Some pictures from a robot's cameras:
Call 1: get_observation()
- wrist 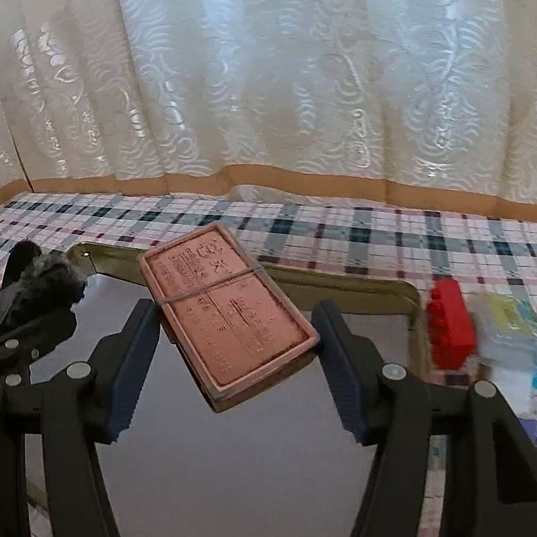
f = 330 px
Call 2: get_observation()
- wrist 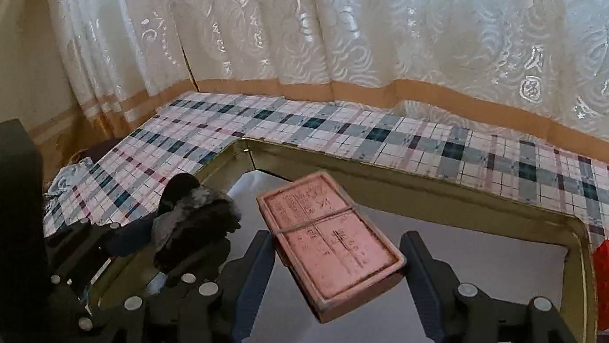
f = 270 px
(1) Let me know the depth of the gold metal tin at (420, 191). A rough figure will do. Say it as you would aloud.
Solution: eighteen centimetres
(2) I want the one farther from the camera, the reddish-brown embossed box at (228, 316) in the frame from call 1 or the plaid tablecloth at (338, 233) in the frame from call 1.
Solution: the plaid tablecloth
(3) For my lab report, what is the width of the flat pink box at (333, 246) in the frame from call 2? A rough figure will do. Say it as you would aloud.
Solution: four centimetres
